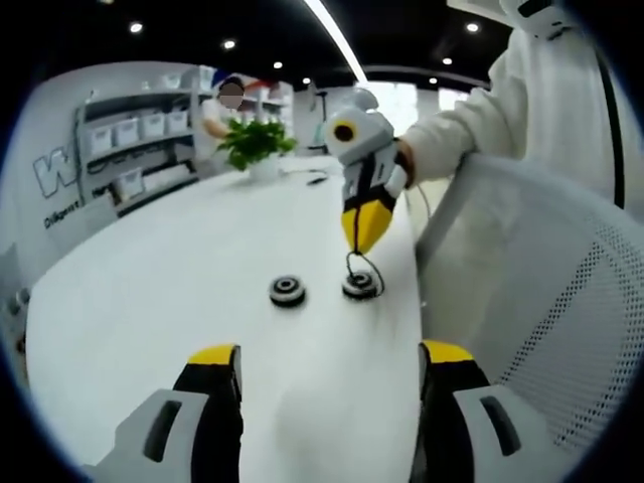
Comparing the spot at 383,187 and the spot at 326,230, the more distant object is the spot at 326,230.
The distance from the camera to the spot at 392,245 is 35.9 cm.
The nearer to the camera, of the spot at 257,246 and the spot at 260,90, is the spot at 257,246.
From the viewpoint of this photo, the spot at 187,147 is 224.1 cm away.
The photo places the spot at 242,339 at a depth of 19.3 cm.
